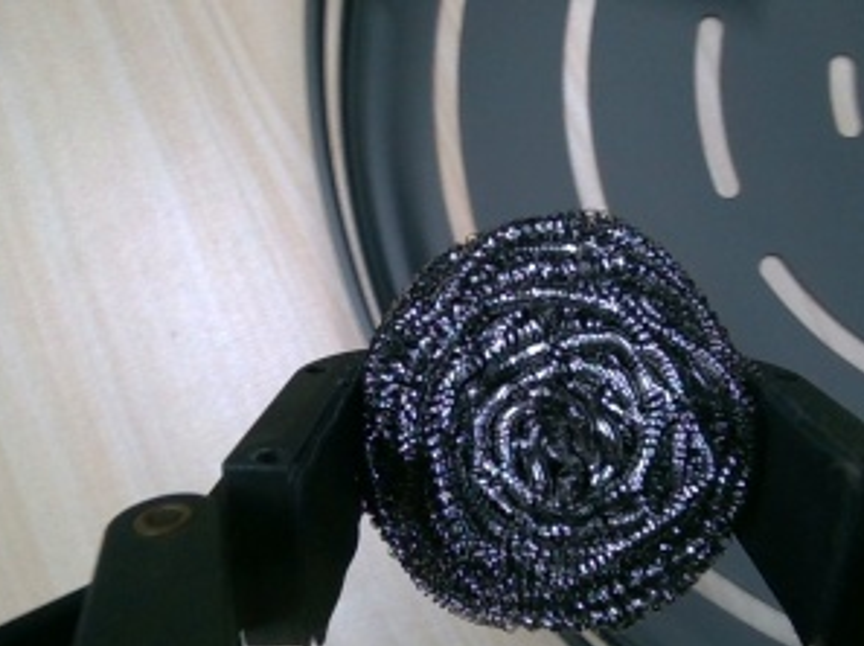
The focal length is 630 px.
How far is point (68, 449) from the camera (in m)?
0.198
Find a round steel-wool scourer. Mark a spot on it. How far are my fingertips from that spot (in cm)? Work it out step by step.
Where the fingertips would meet: pixel (529, 385), depth ≈ 11.2 cm
Round steel-wool scourer: pixel (560, 405), depth ≈ 7.1 cm
Forward = object depth - fingertip depth = 7.1 - 11.2 = -4.1 cm
Right of the fingertips ≈ 0.0 cm
Down from the fingertips ≈ 0.0 cm
Total distance = √(forward² + right² + down²) = √((-4.1)² + 0.0² + 0.0²) = 4.1 cm
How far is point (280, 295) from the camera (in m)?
0.197
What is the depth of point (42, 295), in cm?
20.1
